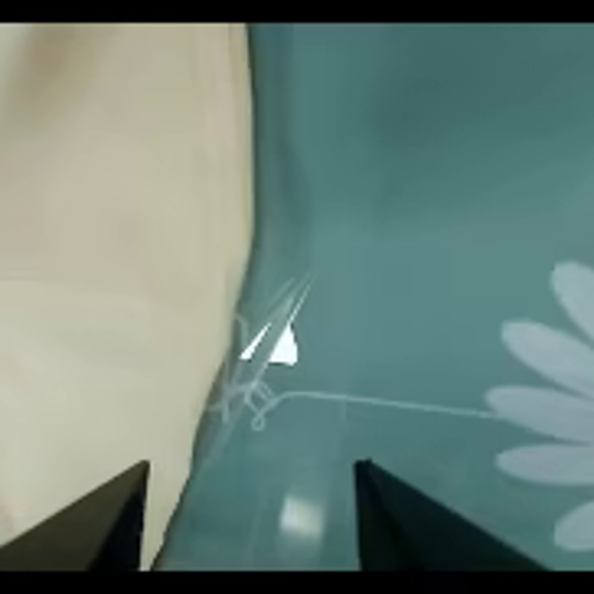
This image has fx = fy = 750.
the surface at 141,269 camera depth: 23.7 centimetres
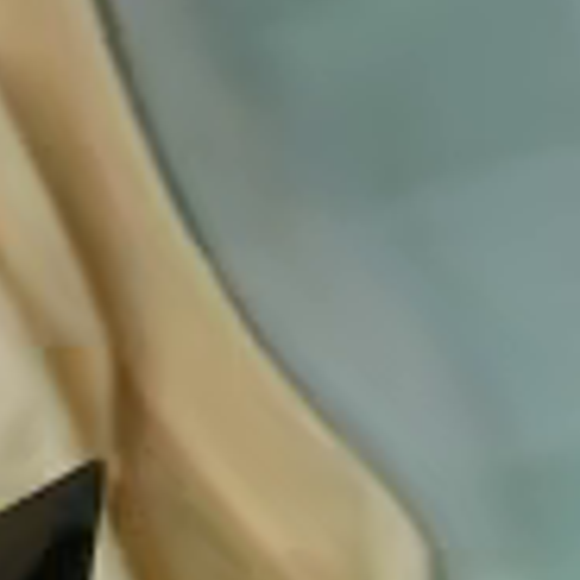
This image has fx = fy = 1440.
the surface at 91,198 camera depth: 26.5 centimetres
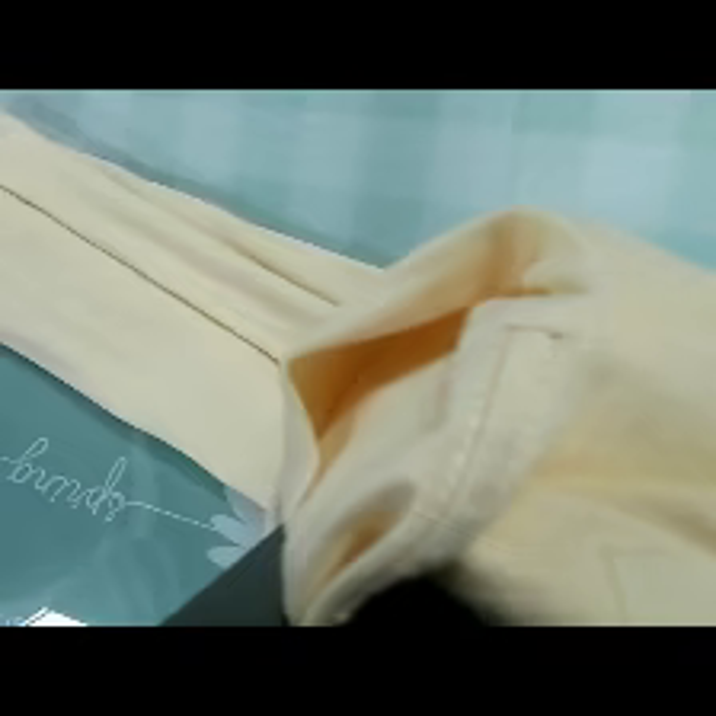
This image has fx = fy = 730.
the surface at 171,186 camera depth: 47.4 centimetres
